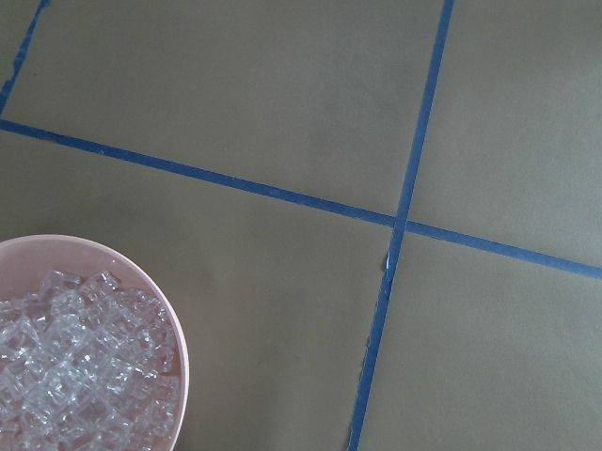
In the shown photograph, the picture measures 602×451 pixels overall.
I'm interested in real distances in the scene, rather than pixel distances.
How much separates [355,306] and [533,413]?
0.178 metres

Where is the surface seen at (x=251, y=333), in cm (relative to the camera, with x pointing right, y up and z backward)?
(-4.5, -9.6, -38.4)

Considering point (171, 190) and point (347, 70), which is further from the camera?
point (347, 70)

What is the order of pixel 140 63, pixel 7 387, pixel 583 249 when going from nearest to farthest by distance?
pixel 7 387
pixel 583 249
pixel 140 63

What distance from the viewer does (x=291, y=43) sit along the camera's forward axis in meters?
0.441

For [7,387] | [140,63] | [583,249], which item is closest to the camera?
[7,387]

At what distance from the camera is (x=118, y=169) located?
0.412m

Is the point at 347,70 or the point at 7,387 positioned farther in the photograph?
the point at 347,70

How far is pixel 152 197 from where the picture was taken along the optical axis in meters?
0.407

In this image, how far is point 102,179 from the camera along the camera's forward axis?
0.410 m

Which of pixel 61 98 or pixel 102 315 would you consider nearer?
pixel 102 315

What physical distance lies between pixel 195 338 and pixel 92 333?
83mm

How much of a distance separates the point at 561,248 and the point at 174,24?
436 mm

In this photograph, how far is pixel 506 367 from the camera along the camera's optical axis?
382mm

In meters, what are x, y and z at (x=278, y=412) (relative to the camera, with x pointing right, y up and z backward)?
(-0.020, -0.161, -0.372)

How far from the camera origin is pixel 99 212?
404 mm

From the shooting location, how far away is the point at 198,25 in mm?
443

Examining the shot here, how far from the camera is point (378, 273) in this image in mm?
396

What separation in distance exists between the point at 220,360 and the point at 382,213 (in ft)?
0.646

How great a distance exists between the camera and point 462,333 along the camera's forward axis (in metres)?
0.387

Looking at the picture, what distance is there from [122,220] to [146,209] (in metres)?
0.023

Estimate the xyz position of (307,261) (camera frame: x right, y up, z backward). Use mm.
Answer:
(5, -34, -398)

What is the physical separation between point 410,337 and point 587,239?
0.193 metres
